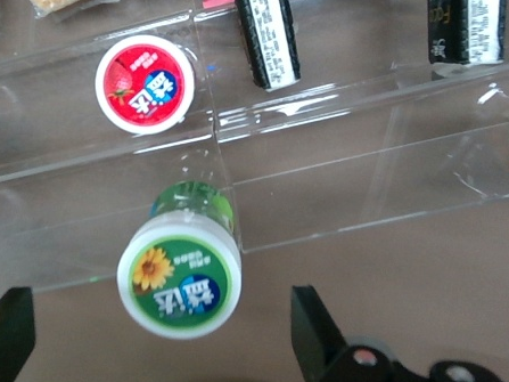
1. If I wanted my jaws lined up with the green gum at (179, 274), how far would I slide sideways in mm?
3 millimeters right
2. Estimate the distance from the camera to the green gum at (179, 274).
A. 190 millimeters
B. 842 millimeters
C. 312 millimeters
D. 512 millimeters
A
